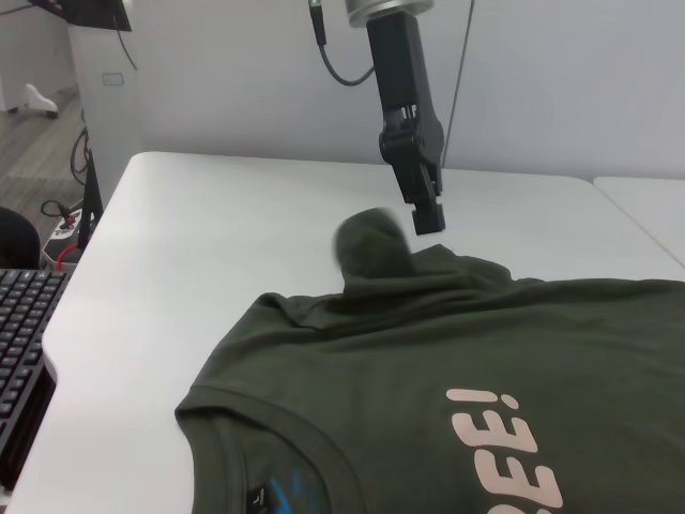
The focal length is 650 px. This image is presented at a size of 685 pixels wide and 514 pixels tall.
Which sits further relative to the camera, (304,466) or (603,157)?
(603,157)

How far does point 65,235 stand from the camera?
180.4 cm

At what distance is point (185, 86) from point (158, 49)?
1.91 inches

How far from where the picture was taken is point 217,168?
2.514 ft

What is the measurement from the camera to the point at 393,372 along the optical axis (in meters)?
0.469

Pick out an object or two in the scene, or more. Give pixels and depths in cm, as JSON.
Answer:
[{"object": "keyboard", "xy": [23, 352], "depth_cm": 71.8}, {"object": "raised sleeve", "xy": [373, 244], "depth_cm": 56.2}]

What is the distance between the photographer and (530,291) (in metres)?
0.571

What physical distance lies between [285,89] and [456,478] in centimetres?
52.4

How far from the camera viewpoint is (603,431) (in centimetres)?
43.9

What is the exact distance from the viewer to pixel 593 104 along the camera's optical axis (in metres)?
0.798

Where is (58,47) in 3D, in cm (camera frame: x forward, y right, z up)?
(286.0, -126.8, 92.1)

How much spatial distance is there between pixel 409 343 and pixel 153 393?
0.623 ft

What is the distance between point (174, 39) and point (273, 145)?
0.165 m

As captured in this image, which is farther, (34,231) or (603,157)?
(34,231)

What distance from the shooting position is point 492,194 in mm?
777

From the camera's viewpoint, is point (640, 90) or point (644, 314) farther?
point (640, 90)

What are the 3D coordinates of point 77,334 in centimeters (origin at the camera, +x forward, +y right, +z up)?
(47.8, -19.8, -5.6)

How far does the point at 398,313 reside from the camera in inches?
20.55
